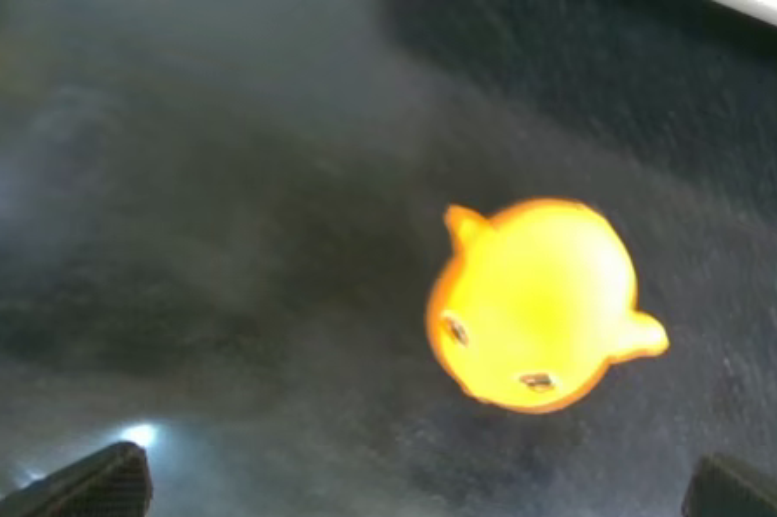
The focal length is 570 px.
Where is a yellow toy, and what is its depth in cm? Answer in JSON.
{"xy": [537, 321], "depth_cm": 15.0}
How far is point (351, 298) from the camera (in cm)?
30.6
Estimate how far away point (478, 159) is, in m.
0.31
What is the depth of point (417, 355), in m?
0.29
